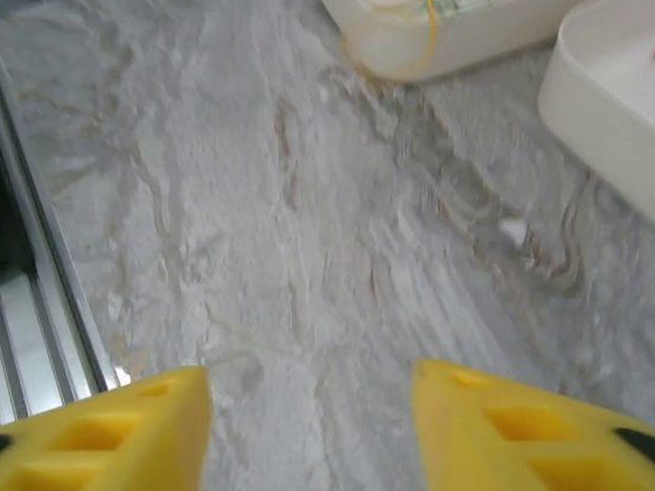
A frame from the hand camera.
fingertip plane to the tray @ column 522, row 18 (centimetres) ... 33
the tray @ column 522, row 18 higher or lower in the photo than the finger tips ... higher
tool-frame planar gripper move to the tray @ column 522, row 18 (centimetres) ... right 18, up 6
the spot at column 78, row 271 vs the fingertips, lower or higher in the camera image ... higher
